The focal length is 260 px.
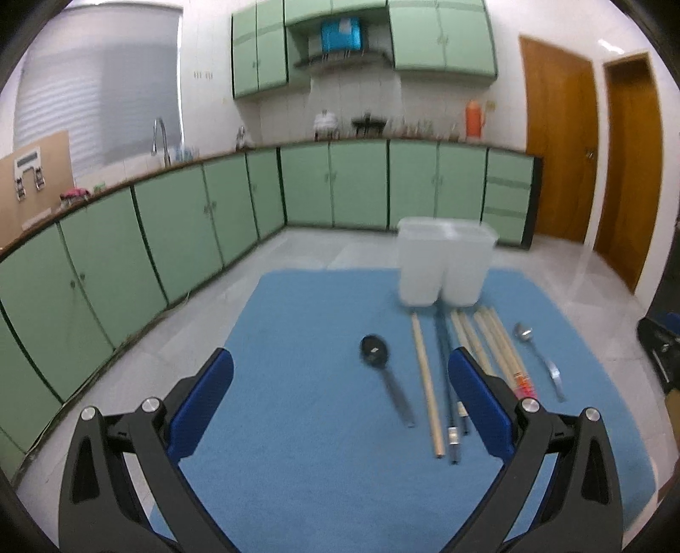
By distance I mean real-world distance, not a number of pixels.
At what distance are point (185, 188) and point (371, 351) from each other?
1.373 metres

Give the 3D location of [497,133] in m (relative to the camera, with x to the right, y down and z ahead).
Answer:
(1.373, -1.298, 1.754)

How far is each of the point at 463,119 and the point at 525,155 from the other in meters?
0.734

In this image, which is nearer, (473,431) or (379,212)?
(473,431)

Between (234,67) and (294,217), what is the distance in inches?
65.47

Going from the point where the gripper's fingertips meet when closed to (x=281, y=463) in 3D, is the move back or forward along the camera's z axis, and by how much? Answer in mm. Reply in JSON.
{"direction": "forward", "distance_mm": 80}

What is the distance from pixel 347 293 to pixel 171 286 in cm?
119.9

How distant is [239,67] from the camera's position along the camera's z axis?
1706 millimetres

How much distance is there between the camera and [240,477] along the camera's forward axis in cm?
19.1

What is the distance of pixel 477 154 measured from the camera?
1497mm

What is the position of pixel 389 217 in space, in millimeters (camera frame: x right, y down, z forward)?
(371, -484, 1979)

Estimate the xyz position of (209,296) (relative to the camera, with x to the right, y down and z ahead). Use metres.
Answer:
(-0.785, 0.097, 1.406)

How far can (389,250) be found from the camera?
5.898 feet

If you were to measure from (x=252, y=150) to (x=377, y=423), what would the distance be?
6.371 feet

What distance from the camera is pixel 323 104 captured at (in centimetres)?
212.2

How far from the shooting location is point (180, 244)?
1236 mm

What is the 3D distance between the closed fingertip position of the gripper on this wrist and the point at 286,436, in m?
0.181

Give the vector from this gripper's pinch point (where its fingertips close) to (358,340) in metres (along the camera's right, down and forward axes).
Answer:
(0.023, 0.052, 0.236)

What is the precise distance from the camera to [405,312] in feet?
1.360

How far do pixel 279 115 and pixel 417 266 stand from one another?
268.7 centimetres

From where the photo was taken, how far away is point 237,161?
1.542 meters

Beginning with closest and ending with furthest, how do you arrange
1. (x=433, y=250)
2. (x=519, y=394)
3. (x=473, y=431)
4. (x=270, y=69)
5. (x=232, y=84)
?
1. (x=473, y=431)
2. (x=519, y=394)
3. (x=433, y=250)
4. (x=270, y=69)
5. (x=232, y=84)

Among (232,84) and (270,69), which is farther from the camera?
(232,84)

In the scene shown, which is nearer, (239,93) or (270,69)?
(270,69)

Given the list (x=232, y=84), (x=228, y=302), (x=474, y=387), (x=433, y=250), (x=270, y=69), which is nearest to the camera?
(x=474, y=387)

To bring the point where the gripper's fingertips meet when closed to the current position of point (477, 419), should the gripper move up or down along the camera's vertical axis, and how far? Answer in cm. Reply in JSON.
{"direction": "down", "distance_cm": 1.9}

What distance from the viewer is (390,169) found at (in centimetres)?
178.3
